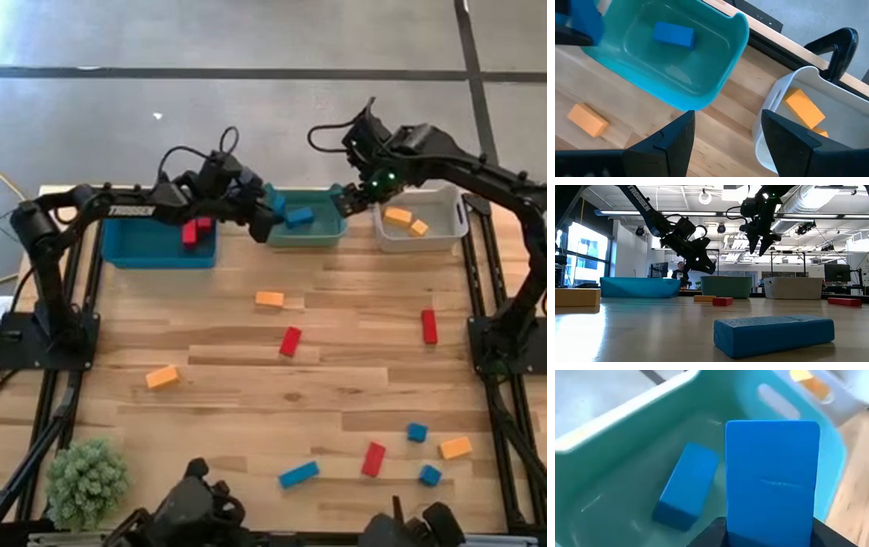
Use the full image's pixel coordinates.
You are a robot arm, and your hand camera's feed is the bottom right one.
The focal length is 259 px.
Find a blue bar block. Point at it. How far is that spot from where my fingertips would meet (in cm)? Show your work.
Where the fingertips would meet: at (766, 531), depth: about 11.0 cm
Blue bar block: at (773, 484), depth: about 8.6 cm
Ahead = object depth - fingertip depth = 8.6 - 11.0 = -2.4 cm
Right of the fingertips: about 0.0 cm
Down from the fingertips: about -2.0 cm
Distance = sqrt(ahead^2 + right^2 + down^2) = sqrt((-2.4)^2 + 0.0^2 + (-2.0)^2) = 3.1 cm
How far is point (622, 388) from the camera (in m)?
1.29
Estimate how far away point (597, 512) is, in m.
0.18
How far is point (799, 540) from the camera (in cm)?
9.0
